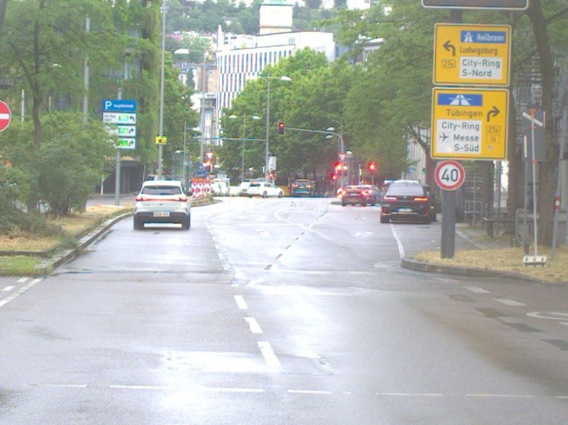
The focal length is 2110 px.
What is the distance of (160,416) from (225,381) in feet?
9.25

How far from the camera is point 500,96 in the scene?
4187 centimetres

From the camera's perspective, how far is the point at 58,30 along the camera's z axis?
58.6m

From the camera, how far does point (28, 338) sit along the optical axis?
2194cm

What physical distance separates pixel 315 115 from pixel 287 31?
1.77 metres

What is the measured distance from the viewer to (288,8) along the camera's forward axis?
4186cm

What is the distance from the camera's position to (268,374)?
715 inches

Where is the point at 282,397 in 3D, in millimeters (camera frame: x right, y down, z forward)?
(-14, 1417, 16291)

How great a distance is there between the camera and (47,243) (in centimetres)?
4389

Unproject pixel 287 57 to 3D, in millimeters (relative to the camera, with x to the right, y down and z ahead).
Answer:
(56, -3045, 41692)

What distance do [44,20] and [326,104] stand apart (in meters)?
19.0

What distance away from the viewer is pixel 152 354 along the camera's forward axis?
66.6ft

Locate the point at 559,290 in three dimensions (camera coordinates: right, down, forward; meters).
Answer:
(4.49, 1.26, 34.57)

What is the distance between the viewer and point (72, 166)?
55.2 metres

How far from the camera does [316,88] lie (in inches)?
1657

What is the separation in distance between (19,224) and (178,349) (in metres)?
28.0
